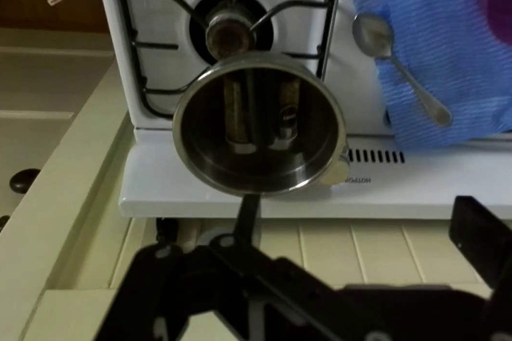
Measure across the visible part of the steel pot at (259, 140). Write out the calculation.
Actual size ~ 16.8 cm
Opposite edges: (173, 133), (342, 113)
Size in pixels = sqrt((342 - 173)**2 + (133 - 113)**2) = 170 px
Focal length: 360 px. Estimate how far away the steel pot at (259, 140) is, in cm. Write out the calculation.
Depth = focal length * actual size / size in pixels = 360 * 16.8 / 170 = 35.6 cm
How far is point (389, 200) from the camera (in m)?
0.473
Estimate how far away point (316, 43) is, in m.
0.428
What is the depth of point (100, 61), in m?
1.159
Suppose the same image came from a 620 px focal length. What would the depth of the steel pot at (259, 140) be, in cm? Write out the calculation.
Depth = focal length * actual size / size in pixels = 620 * 16.8 / 170 = 61.3 cm
